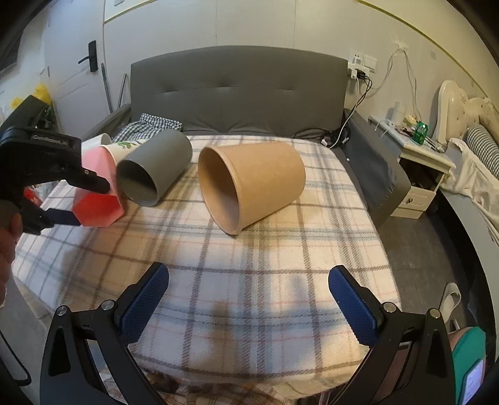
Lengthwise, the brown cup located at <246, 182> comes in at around 12 centimeters.
